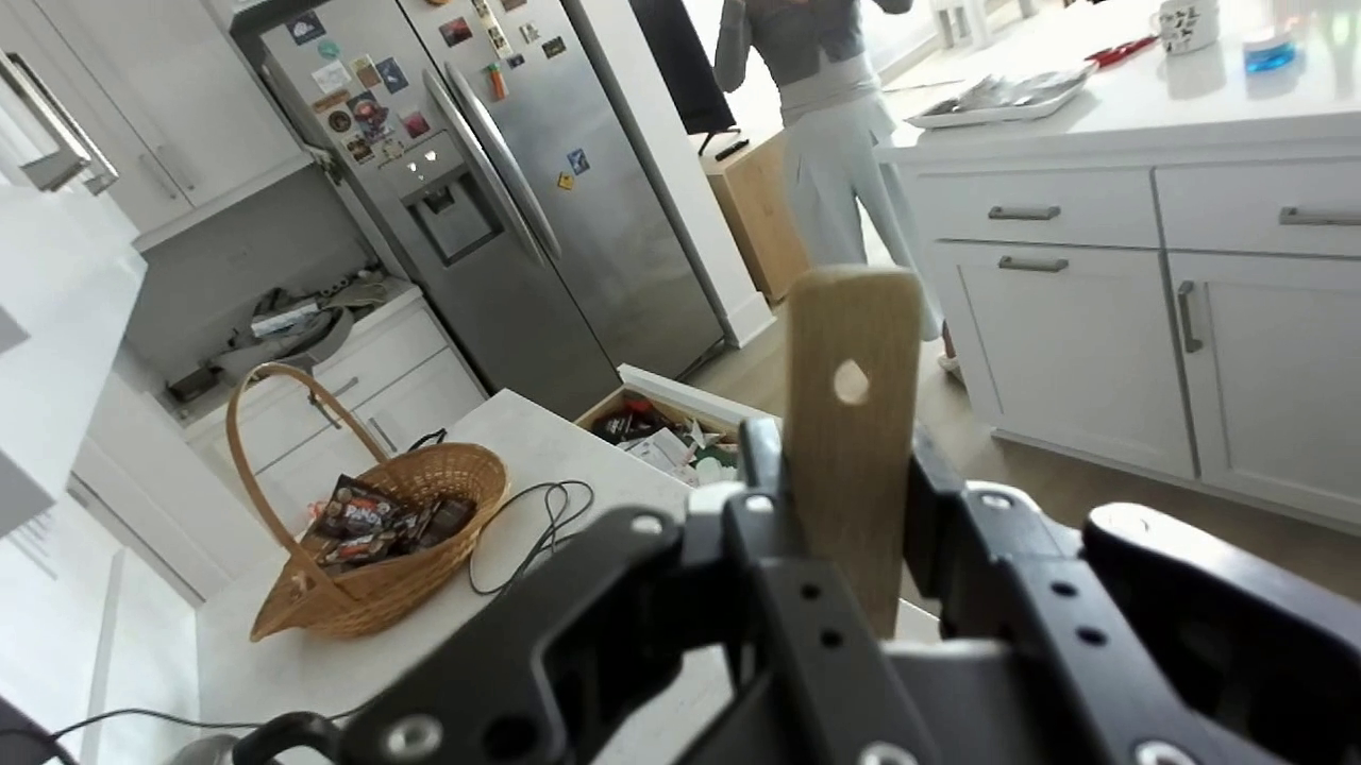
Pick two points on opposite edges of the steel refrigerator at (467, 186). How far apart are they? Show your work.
True size ≈ 89.4 cm
Opposite edges: (388, 240), (605, 93)
Size in pixels = √((605 - 388)² + (240 - 93)²) = 262 px
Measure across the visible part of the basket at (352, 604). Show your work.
True size ≈ 31.5 cm
Opposite edges: (254, 506), (507, 477)
Size in pixels = √((507 - 254)² + (506 - 477)²) = 255 px
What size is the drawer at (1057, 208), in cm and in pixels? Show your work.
True size ≈ 51.7 cm
Opposite edges: (911, 208), (1154, 208)
Size in pixels = 1154 - 911 = 243 px
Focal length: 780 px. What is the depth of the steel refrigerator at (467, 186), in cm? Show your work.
Depth = focal length × true size / size in pixels = 780 × 89.4 / 262 = 266.2 cm
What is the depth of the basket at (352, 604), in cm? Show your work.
Depth = focal length × true size / size in pixels = 780 × 31.5 / 255 = 96.4 cm
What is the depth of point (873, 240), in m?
2.354
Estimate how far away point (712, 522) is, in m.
0.127
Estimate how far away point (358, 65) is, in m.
2.262
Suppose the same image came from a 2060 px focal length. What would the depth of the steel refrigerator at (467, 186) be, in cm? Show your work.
Depth = focal length × true size / size in pixels = 2060 × 89.4 / 262 = 702.9 cm
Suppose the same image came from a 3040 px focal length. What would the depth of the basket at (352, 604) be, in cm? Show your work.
Depth = focal length × true size / size in pixels = 3040 × 31.5 / 255 = 375.5 cm
